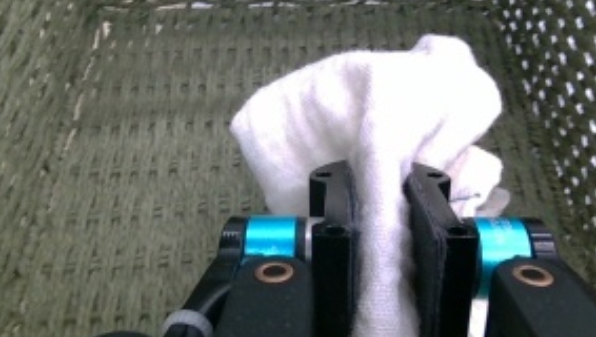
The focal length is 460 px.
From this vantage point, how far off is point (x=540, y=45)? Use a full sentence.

The z-distance from the camera to point (x=540, y=45) is 23.7 cm.

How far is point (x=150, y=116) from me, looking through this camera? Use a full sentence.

Point (x=150, y=116) sits 25.3 cm from the camera.

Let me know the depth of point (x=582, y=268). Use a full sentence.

From the viewpoint of this photo, point (x=582, y=268) is 19.7 cm away.

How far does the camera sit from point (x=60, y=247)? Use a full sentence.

Point (x=60, y=247) has a depth from the camera of 21.5 cm.

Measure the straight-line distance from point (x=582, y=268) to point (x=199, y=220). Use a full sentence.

Point (x=582, y=268) and point (x=199, y=220) sit about 17.8 cm from each other.

